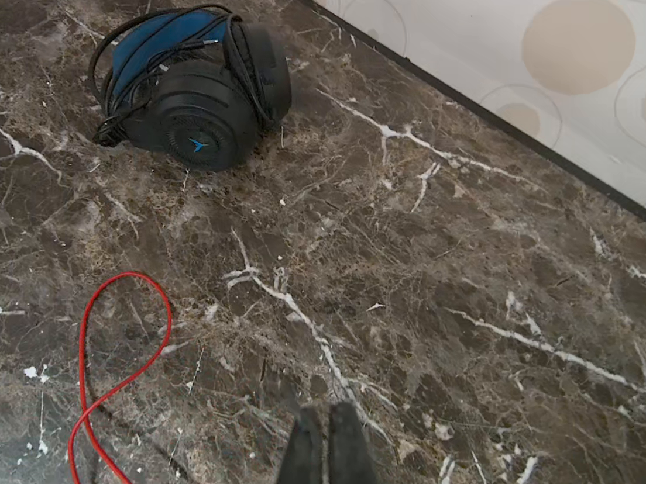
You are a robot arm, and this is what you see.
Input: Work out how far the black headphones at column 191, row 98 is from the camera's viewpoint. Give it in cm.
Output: about 33.0 centimetres
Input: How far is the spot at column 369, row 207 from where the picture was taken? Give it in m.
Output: about 0.415 metres
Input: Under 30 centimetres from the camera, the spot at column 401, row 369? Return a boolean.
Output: false
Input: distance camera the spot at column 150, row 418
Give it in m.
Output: about 0.334 metres
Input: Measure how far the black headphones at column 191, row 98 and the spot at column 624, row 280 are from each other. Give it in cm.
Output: about 45.8 centimetres
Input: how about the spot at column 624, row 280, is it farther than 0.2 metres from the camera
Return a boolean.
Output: true
